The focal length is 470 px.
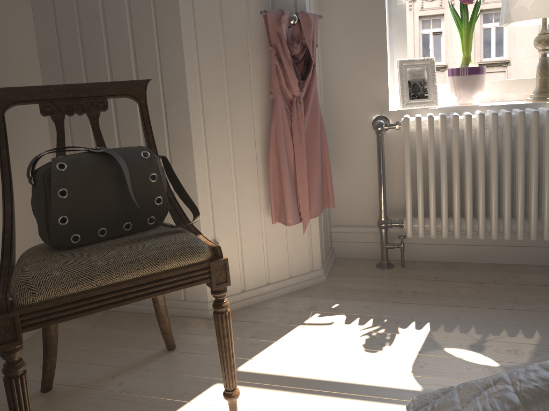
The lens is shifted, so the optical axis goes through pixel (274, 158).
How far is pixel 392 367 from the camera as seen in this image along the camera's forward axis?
1.39 metres

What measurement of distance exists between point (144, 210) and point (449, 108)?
1401mm

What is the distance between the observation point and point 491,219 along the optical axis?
1922 millimetres

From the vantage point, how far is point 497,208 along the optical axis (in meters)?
1.90

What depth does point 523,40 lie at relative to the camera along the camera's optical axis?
7.03ft

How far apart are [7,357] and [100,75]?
106 cm

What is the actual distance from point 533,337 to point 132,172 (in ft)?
4.34

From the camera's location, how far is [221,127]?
5.69 ft

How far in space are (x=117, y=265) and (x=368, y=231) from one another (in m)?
1.38

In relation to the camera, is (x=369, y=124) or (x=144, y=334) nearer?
(x=144, y=334)

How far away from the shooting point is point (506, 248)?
6.73ft

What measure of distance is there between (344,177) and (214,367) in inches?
42.3

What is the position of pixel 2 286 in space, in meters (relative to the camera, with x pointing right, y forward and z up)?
(-0.60, 1.04, -0.28)

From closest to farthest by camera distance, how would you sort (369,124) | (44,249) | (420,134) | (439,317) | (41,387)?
(44,249), (41,387), (439,317), (420,134), (369,124)

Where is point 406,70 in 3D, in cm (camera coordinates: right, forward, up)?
(59, 211, 39)

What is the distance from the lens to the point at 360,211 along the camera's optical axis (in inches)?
87.4

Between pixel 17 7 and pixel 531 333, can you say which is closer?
pixel 531 333

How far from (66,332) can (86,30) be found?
1.11m

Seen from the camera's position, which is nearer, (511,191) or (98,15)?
(98,15)

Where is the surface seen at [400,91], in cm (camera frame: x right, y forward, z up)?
(56, 211, 30)

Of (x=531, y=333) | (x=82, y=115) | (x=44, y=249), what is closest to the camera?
(x=44, y=249)

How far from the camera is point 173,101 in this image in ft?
5.51

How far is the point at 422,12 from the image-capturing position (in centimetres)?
224
